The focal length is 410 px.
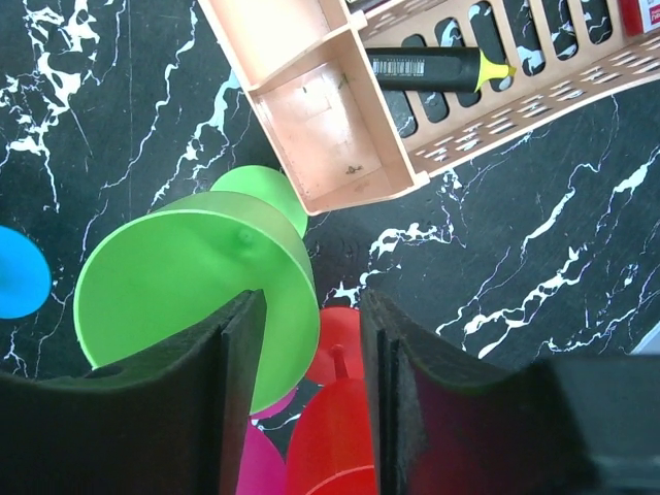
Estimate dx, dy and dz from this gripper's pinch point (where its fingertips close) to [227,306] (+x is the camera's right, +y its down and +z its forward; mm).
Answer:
(-22, -1, -31)

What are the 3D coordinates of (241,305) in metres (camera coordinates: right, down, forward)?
(-0.027, 0.016, 0.121)

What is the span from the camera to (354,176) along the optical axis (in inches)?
11.39

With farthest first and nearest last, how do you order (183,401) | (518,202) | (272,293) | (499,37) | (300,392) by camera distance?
1. (300,392)
2. (518,202)
3. (499,37)
4. (272,293)
5. (183,401)

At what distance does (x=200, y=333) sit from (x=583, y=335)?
35.7 cm

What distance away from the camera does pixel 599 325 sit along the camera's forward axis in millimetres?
344

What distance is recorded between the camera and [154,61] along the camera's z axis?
0.262 metres

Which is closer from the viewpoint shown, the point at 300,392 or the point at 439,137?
the point at 439,137

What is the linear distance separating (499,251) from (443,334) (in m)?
0.082

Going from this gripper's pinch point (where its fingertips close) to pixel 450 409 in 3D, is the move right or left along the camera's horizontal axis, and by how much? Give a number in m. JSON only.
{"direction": "right", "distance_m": 0.023}

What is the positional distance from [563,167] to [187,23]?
0.281 meters

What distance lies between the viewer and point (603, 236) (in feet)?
1.046

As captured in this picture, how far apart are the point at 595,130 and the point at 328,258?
0.711 ft

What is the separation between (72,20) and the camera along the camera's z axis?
9.91 inches

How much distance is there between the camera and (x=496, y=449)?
0.145 ft

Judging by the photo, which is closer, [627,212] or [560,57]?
[560,57]

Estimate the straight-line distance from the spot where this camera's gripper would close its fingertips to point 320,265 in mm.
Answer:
163

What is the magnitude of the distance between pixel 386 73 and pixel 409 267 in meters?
0.142

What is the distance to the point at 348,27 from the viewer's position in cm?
18.2

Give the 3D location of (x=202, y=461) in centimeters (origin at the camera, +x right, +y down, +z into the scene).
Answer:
(-2.4, 3.9, 7.5)

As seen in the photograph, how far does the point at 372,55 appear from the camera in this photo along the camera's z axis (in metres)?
0.254

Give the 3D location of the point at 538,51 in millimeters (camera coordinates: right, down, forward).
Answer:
(141, -136, 272)

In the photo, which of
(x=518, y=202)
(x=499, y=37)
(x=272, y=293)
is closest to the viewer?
(x=272, y=293)

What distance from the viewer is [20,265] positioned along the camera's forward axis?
0.972ft

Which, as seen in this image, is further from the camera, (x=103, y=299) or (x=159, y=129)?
(x=159, y=129)

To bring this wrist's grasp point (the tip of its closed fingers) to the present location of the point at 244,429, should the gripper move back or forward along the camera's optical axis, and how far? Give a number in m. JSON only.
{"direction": "back", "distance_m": 0.032}

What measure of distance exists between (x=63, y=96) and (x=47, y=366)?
211 millimetres
